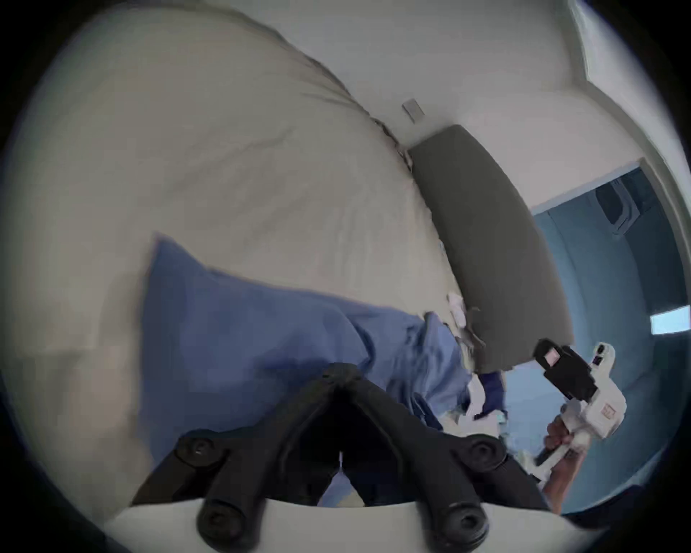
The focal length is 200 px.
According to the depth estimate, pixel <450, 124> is 1063 mm from the camera.
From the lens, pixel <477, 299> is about 786 mm away.
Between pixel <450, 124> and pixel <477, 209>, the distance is 771 mm.
